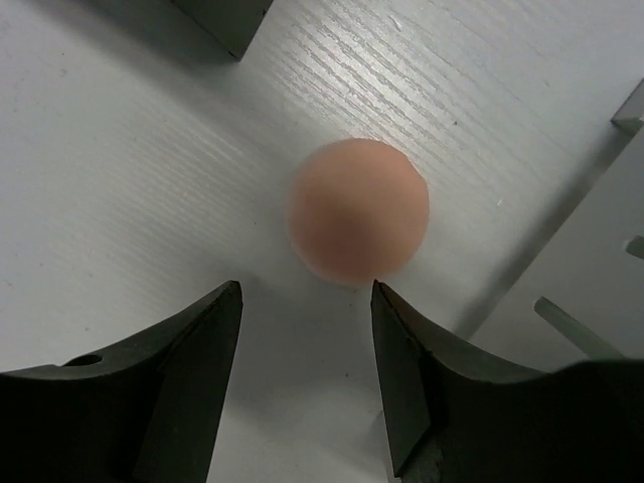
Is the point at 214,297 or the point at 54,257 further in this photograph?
the point at 54,257

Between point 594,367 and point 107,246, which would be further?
point 107,246

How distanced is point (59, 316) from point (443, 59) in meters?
0.200

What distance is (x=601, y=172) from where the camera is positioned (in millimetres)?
162

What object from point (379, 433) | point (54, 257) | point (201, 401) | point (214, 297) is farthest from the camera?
point (379, 433)

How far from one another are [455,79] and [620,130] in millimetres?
71

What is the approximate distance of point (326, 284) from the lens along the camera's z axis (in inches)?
6.97

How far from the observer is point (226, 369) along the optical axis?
0.128 metres

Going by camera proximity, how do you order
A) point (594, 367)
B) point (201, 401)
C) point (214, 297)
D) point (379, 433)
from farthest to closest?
point (379, 433), point (214, 297), point (201, 401), point (594, 367)

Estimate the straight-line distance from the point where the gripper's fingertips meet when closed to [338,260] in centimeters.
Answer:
2.5

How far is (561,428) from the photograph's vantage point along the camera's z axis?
0.039 meters

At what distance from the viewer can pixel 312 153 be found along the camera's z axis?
16.1 centimetres

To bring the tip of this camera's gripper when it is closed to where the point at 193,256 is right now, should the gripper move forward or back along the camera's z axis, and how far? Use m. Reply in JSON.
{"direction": "forward", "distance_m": 0.023}

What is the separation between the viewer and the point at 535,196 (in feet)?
0.545

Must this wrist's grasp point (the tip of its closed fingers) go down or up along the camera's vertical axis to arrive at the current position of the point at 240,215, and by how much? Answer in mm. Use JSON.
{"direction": "up", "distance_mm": 30}

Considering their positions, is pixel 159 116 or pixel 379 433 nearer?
pixel 159 116

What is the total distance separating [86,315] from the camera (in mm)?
180

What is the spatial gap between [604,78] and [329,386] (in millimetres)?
176

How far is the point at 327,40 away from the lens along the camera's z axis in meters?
0.149

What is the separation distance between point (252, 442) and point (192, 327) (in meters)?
0.130

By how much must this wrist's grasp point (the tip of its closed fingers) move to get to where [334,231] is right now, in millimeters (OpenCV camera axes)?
(11, -23, 14)

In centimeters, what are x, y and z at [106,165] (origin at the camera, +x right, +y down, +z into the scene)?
(-8.9, -3.4, 16.2)

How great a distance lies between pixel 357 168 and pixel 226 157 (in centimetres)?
5.4

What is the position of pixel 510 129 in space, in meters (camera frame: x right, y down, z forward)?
(0.076, -0.048, 0.159)

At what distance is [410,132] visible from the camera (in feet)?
0.521

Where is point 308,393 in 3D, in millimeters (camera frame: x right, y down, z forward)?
(-7, 72, 193)

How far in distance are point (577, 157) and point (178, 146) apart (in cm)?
16.4
